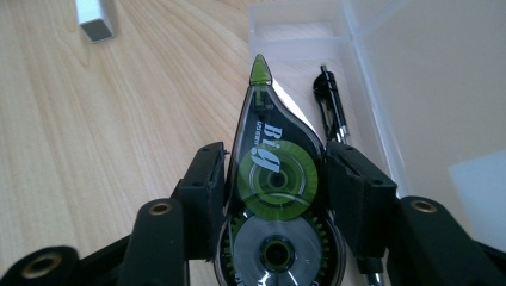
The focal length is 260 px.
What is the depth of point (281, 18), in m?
0.22
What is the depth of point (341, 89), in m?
0.18
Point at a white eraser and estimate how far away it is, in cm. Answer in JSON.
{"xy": [93, 20], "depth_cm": 20.1}
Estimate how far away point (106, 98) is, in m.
0.19
